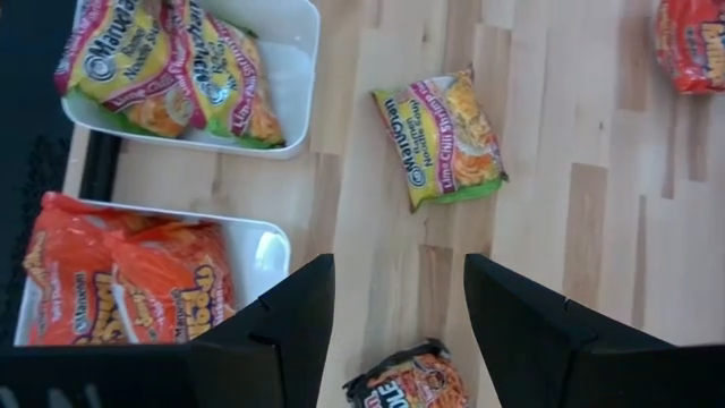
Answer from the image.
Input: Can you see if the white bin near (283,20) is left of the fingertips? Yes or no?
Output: Yes.
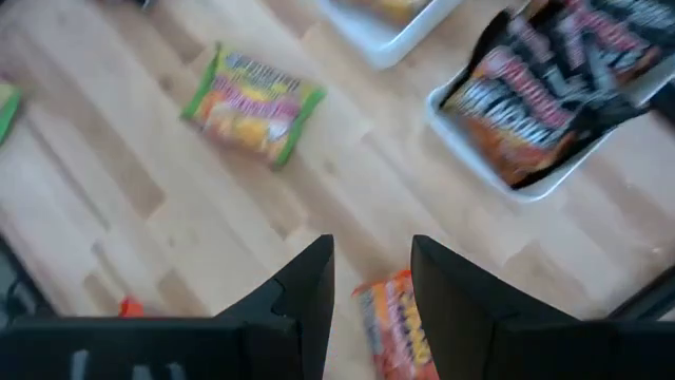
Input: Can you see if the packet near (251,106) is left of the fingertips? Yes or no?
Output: Yes.
